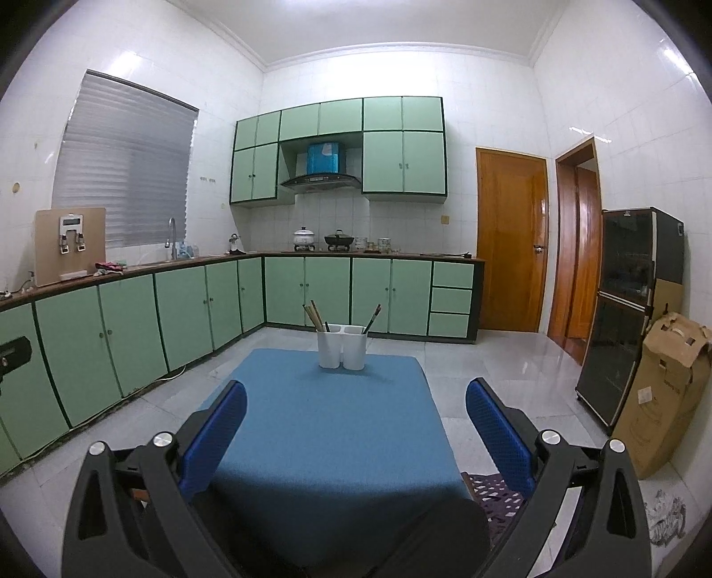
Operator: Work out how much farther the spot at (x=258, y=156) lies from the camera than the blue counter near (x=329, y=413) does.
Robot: Just about 6.5ft.
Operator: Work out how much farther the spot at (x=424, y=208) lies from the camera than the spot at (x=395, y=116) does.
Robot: Just about 1.9ft.
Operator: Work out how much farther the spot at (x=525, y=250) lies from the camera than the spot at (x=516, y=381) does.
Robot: Just about 3.0ft.
